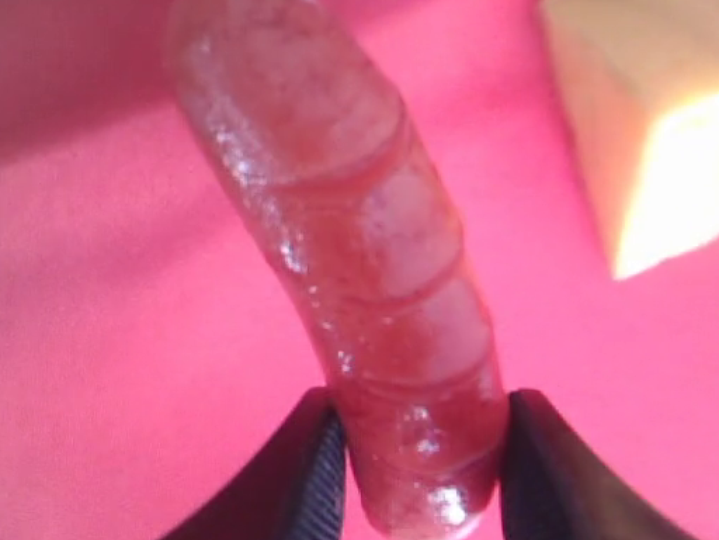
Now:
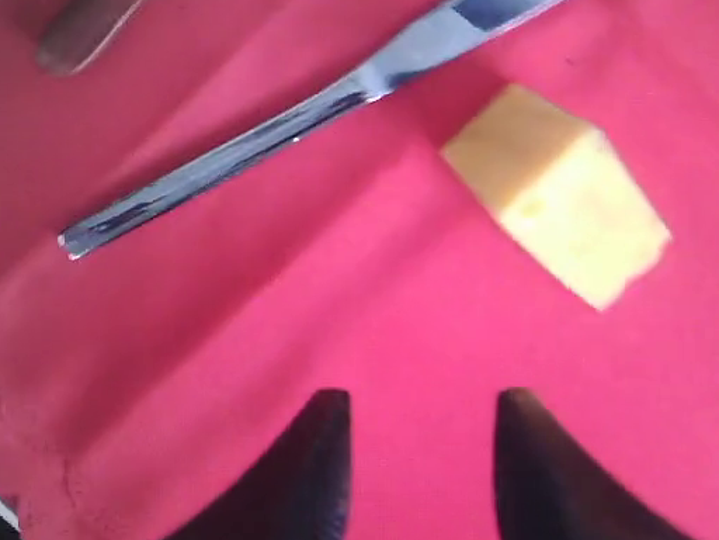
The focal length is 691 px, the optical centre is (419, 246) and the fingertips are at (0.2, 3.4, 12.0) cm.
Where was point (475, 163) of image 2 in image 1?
[611, 34]
